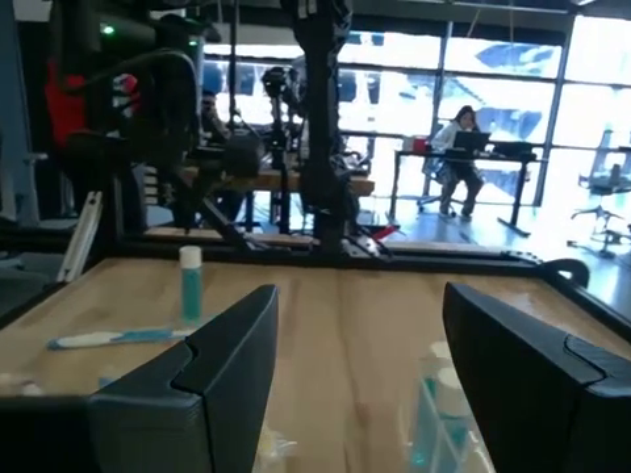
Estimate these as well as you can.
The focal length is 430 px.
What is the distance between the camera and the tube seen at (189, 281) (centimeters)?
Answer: About 48 centimeters
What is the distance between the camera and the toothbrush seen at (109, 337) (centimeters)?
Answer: About 45 centimeters
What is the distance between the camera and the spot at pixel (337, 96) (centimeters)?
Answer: About 64 centimeters
